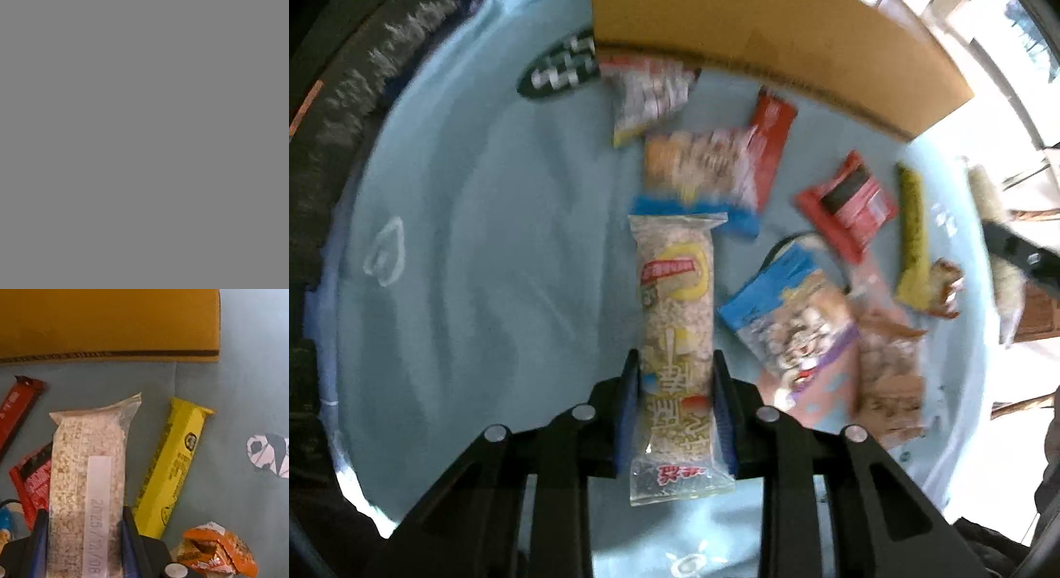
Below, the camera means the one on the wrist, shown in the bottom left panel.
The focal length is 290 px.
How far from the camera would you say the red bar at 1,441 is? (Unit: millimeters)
Approx. 237mm.
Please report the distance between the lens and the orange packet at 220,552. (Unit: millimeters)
Approx. 159mm.
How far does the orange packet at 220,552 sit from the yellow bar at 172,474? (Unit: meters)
Approx. 0.062m.
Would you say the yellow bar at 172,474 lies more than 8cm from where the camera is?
Yes.
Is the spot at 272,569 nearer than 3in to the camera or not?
No.
